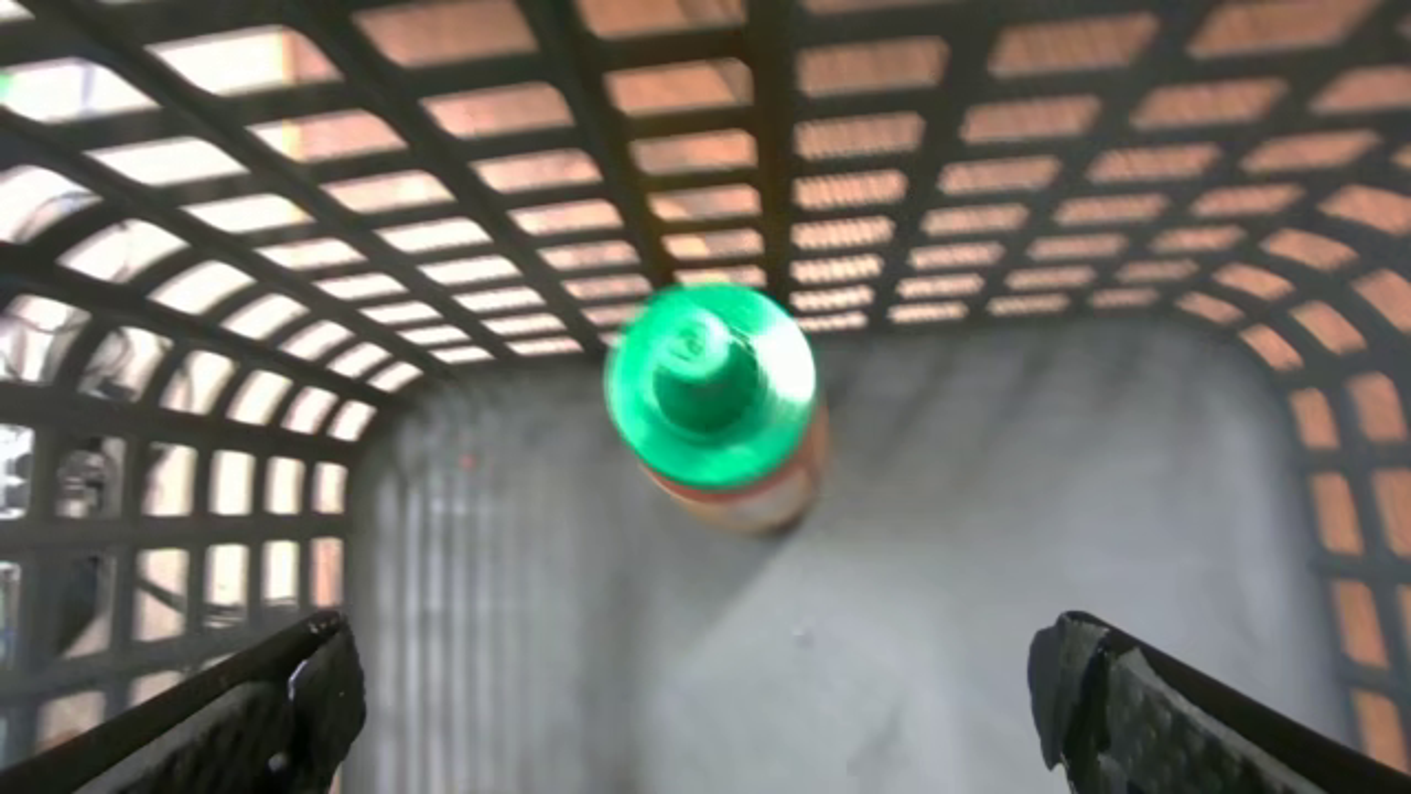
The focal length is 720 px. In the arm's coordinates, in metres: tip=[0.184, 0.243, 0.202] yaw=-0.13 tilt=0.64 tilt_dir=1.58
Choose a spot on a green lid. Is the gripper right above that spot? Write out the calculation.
Green lid: at (708, 382)
Spot straight below the gripper: (754, 571)
Offset right in the picture ≈ -0.004 m
Offset up in the picture ≈ 0.048 m
Picture right, in the arm's axes = (cos(yaw), sin(yaw)) = (cos(-0.13), sin(-0.13)) = (0.992, -0.130)
Picture up, in the arm's axes = (-sin(yaw), cos(yaw)) = (0.130, 0.992)
Move = offset right × picture right + offset up × picture up = -0.004 × (0.992, -0.130) + 0.048 × (0.130, 0.992) = (0.002, 0.048) m
New position = tip + move = (0.184, 0.243) + (0.002, 0.048) = (0.186, 0.291) m
Length of the move = √(0.002² + 0.048²) = 0.048 m
Lined up (within 0.02 m)? 0.048 ≥ 0.02, so no
